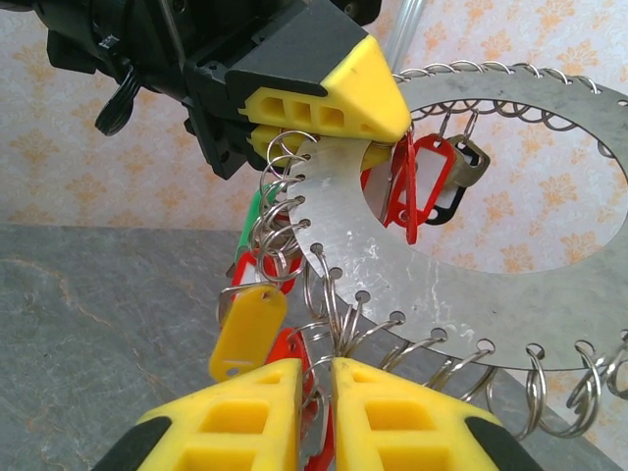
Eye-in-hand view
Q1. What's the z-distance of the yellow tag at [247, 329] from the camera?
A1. approx. 5.9 inches

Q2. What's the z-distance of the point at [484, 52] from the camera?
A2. approx. 27.1 inches

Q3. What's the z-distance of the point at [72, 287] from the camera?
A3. approx. 18.4 inches

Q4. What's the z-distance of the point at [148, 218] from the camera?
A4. approx. 28.6 inches

